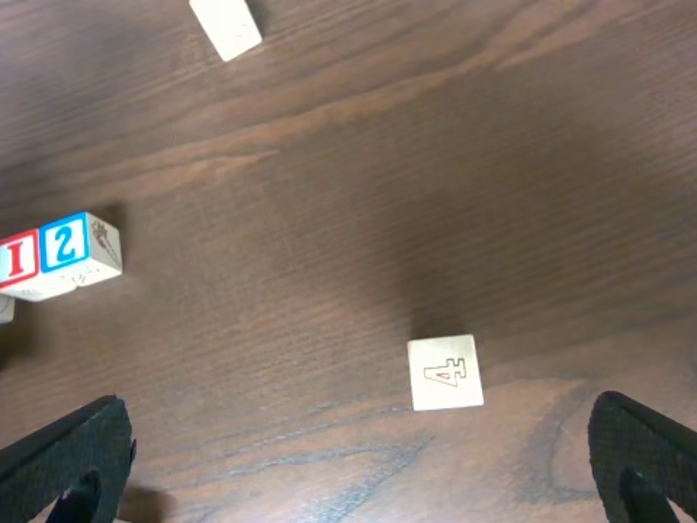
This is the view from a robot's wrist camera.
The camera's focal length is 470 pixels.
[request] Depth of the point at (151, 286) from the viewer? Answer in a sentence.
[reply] The camera's distance to the point at (151, 286) comes out to 27.5 centimeters.
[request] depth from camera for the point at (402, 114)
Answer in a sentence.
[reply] The camera is separated from the point at (402, 114) by 28.0 centimeters.
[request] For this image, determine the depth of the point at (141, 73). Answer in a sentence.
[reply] From the lens, the point at (141, 73) is about 32.4 centimeters away.
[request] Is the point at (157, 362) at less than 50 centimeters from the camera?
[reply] Yes
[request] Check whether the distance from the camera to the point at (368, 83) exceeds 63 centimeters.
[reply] No
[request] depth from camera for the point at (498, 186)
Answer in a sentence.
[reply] The point at (498, 186) is at a depth of 25.6 centimeters.
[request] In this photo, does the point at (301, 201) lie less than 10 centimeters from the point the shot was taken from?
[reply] No
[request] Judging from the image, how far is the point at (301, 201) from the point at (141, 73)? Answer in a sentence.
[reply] The real-world distance between the point at (301, 201) and the point at (141, 73) is approximately 15.8 centimeters.
